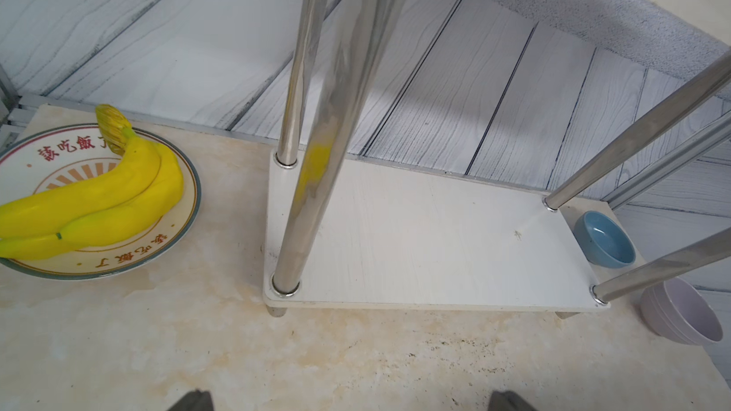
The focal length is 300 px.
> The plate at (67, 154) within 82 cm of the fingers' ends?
yes
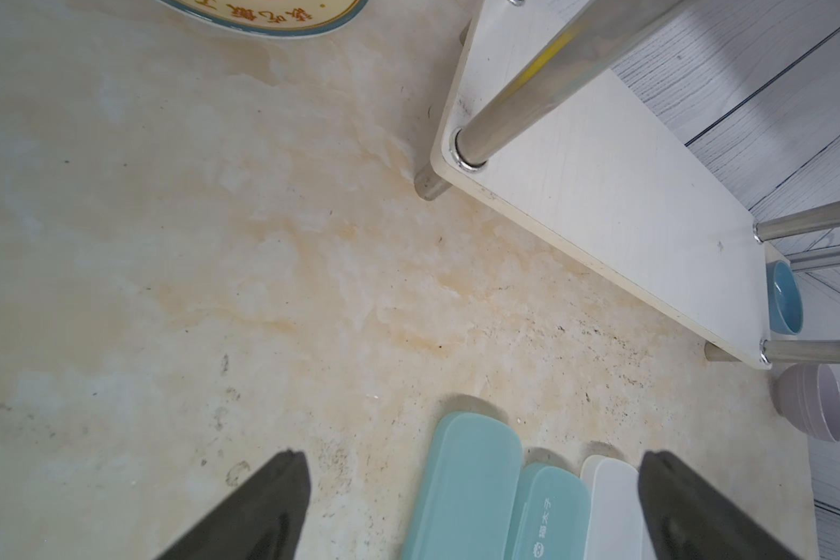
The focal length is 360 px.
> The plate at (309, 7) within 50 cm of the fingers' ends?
yes
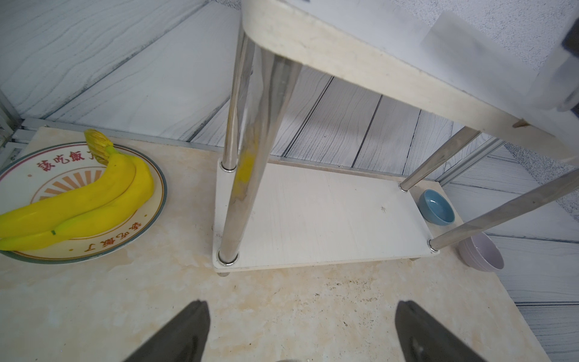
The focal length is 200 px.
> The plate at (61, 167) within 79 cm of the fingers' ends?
yes
